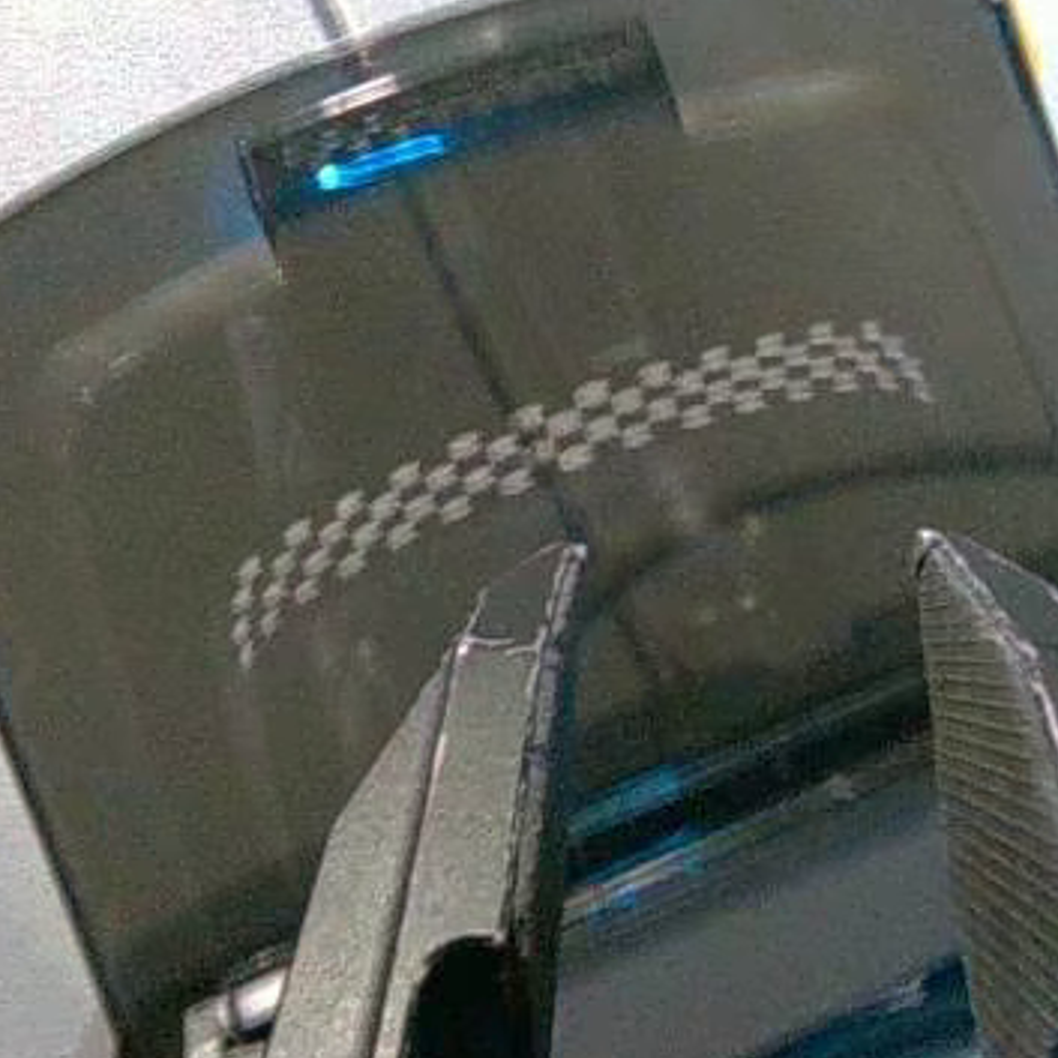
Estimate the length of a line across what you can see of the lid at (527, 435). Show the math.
Actual size ≈ 29.4 cm
Edges: (361, 48), (694, 825)
Size in the image = √((694 - 361)² + (825 - 48)²) = 845 px
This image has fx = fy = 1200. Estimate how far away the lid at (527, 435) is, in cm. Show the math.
Distance = focal length × actual size / size in the image = 1200 × 29.4 / 845 = 41.8 cm
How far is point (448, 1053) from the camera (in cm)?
6.9
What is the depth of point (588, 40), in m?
0.432
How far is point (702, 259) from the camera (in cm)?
43.3
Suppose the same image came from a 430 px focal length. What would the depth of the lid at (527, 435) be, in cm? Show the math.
Distance = focal length × actual size / size in the image = 430 × 29.4 / 845 = 15.0 cm
